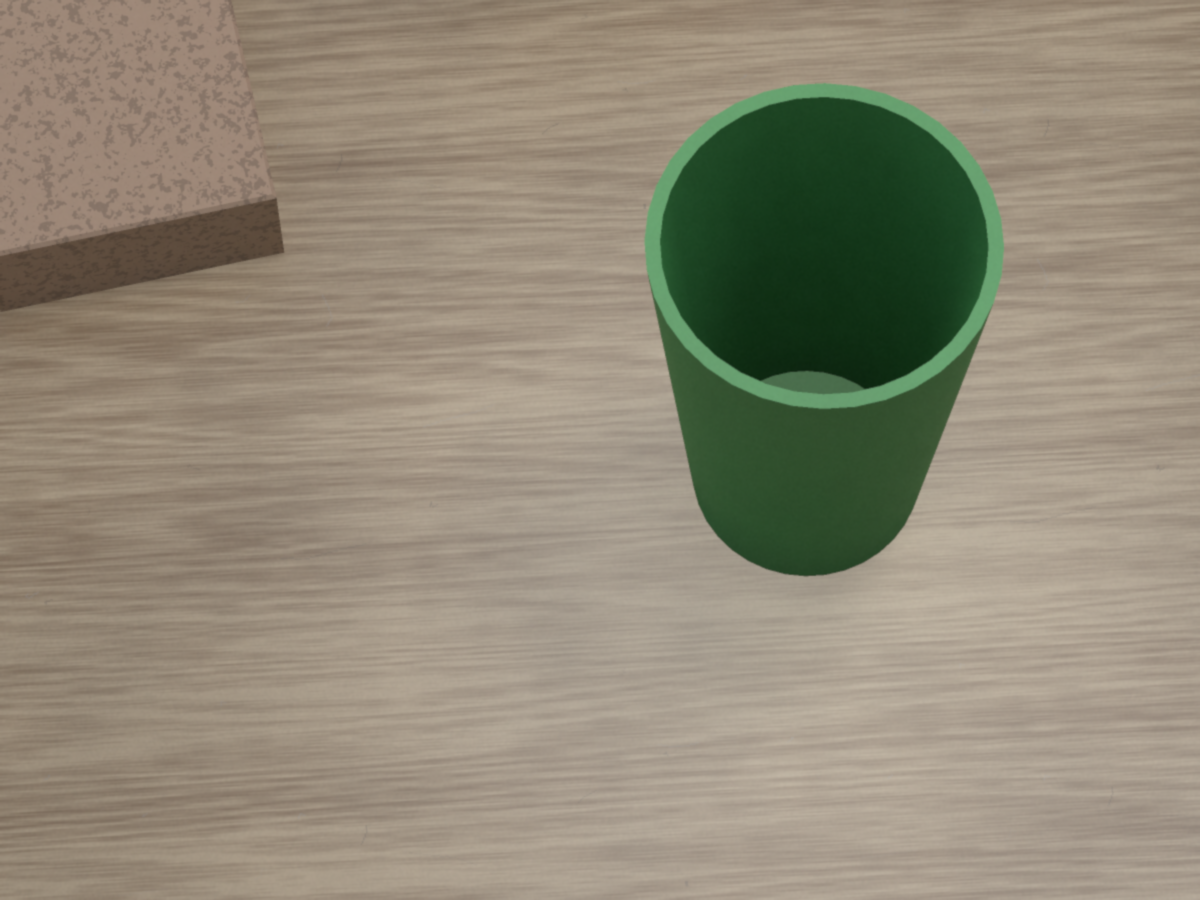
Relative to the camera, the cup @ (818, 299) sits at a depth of 109.6 centimetres.
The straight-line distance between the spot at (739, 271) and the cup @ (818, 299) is 2.6 centimetres.
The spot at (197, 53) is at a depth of 112.6 centimetres.
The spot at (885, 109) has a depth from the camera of 102.6 centimetres.
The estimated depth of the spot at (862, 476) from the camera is 104.7 centimetres.
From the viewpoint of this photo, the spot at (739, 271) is 107.7 centimetres away.
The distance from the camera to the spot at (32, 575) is 111.0 centimetres.
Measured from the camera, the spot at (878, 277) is 108.1 centimetres away.
